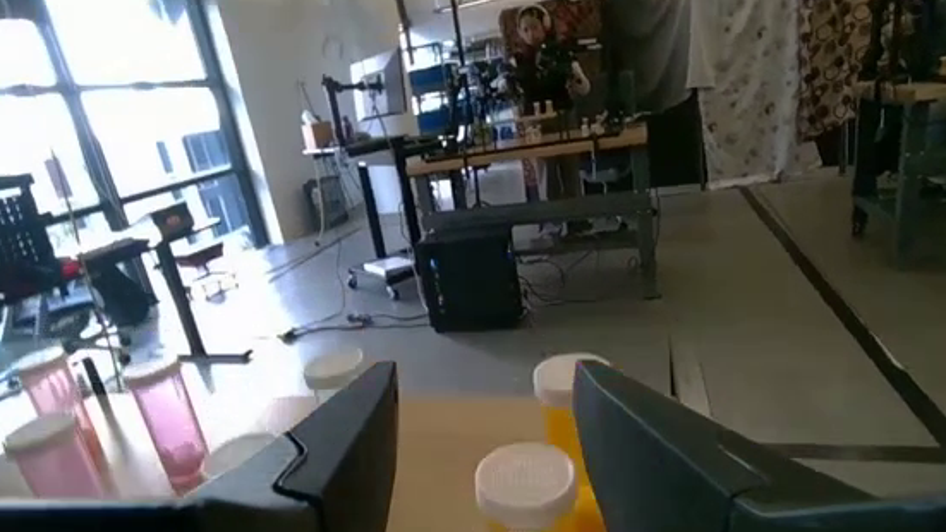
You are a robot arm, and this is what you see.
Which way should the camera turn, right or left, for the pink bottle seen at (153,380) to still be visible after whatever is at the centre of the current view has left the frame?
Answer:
left
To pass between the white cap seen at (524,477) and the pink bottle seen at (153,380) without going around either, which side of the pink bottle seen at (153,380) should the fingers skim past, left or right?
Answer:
right
